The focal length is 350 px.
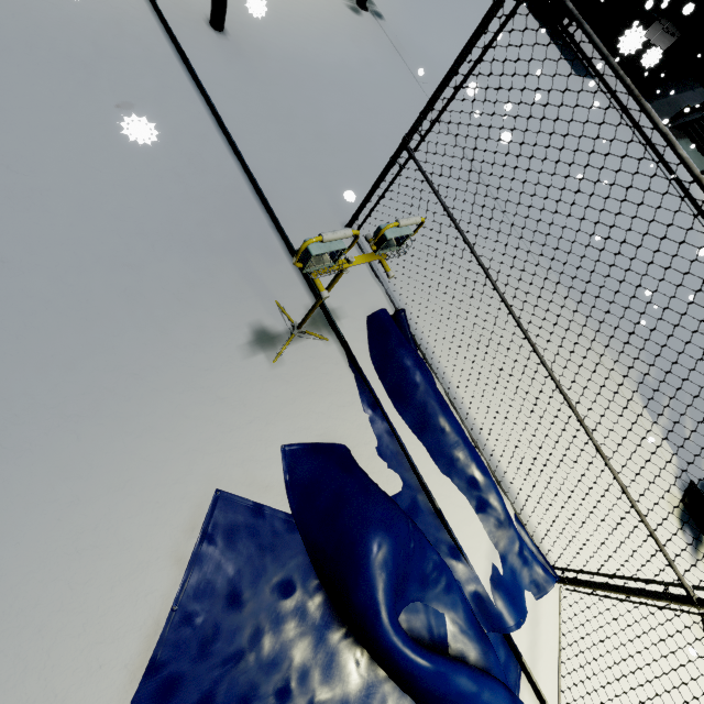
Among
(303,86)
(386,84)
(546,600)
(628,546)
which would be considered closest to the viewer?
(546,600)

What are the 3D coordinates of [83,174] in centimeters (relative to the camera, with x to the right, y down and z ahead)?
(-280, -185, 367)

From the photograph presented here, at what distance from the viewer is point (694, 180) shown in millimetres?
2301

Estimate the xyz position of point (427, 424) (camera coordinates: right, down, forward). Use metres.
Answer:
(0.89, 0.85, 4.14)

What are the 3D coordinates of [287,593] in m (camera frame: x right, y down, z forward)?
(-0.56, 2.10, 3.06)

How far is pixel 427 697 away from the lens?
2963 millimetres

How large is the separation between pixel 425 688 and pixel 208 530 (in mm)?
2204

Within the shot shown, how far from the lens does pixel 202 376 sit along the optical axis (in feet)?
11.3

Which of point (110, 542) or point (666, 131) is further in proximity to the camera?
point (110, 542)

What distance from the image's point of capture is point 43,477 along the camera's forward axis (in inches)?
104

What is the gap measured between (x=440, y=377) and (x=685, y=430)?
717 centimetres

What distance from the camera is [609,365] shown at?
22.2 feet

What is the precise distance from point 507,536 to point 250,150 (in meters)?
5.80

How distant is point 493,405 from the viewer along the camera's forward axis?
495cm

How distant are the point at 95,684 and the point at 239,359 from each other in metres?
2.60

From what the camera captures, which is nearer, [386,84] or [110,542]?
[110,542]

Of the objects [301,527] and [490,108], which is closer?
[301,527]

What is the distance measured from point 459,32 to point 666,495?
43.9 feet

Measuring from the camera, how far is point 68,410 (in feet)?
9.43

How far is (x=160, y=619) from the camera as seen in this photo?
2648mm

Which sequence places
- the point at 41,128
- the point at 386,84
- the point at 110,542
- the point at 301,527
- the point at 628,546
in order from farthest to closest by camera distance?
the point at 386,84 → the point at 628,546 → the point at 41,128 → the point at 301,527 → the point at 110,542

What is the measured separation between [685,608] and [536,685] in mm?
3346

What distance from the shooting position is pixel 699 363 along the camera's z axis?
9.64m
